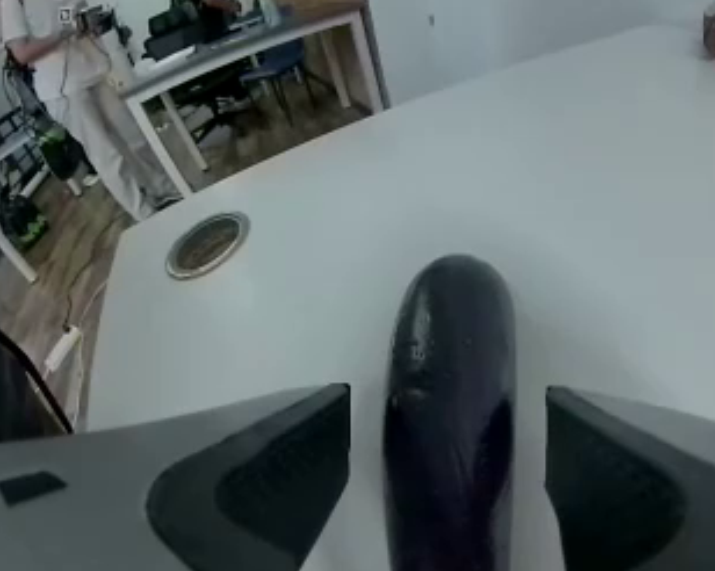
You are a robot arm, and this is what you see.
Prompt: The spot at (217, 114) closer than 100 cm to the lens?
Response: no

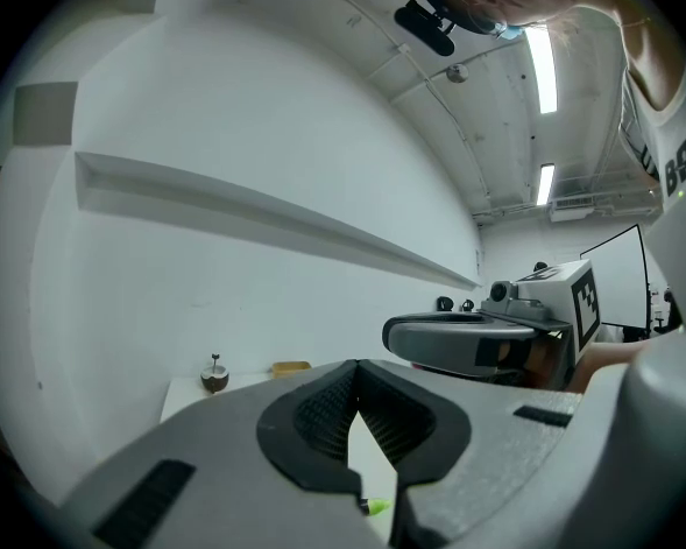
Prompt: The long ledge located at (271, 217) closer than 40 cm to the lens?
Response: no

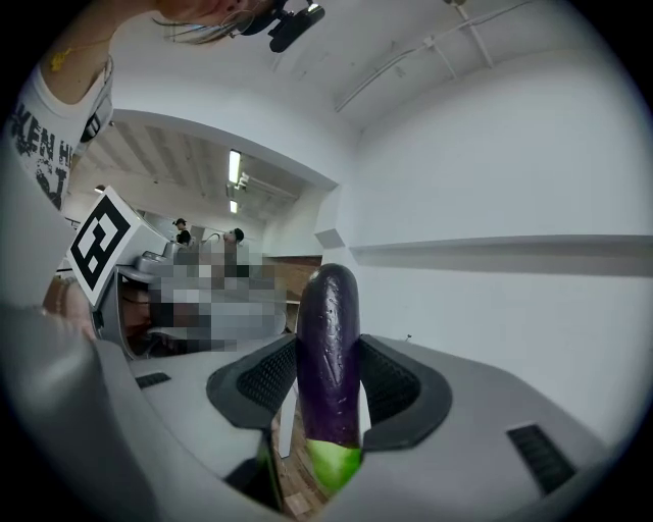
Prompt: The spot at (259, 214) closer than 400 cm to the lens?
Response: no

